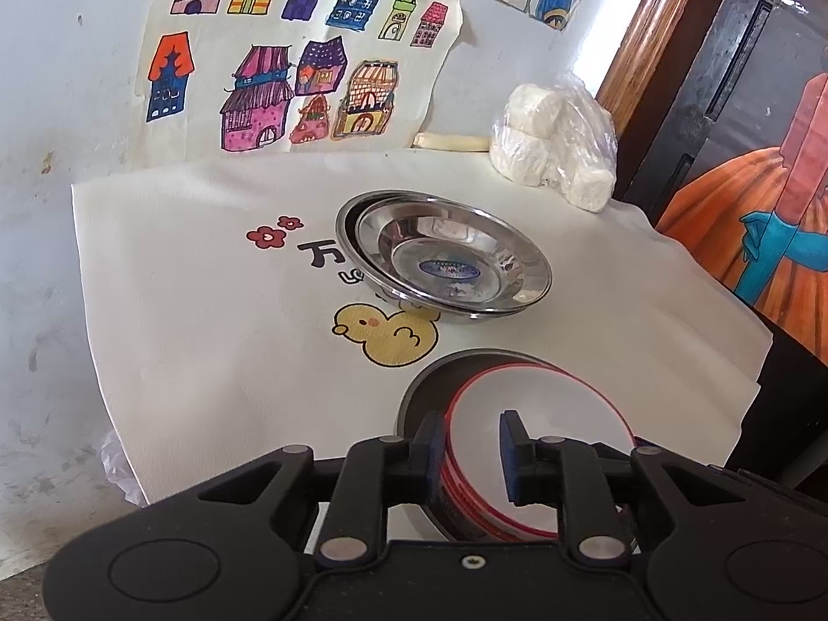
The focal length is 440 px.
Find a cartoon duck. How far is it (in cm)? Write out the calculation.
Location: (398, 339)
Opposite edges: (332, 328), (435, 344)
Size in pixels = √((435 - 332)² + (344 - 328)²) = 104 px
Actual size ≈ 6.9 cm
Depth = focal length × actual size / size in pixels = 440 × 6.9 / 104 = 29.2 cm
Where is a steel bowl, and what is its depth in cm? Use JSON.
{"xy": [431, 251], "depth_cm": 36.5}
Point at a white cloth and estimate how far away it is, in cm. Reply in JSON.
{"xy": [221, 363], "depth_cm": 21.4}
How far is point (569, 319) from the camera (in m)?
0.384
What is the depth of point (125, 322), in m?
0.201
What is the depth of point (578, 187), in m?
0.607
